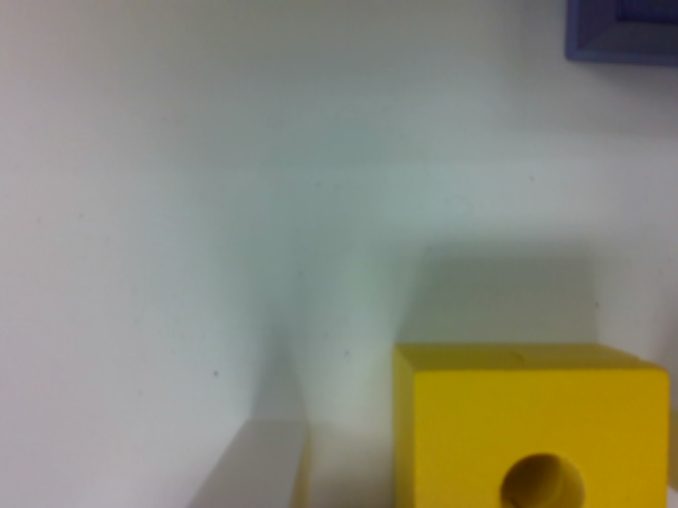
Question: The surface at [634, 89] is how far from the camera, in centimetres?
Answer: 15.7 centimetres

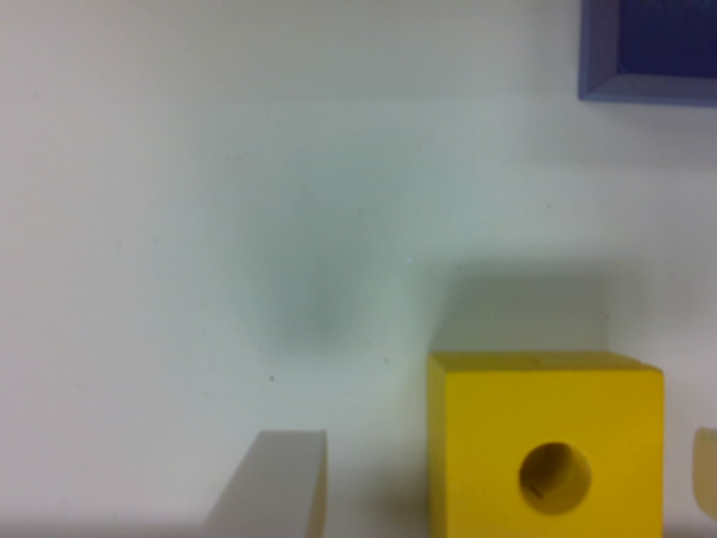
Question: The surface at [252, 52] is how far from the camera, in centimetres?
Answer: 18.3 centimetres

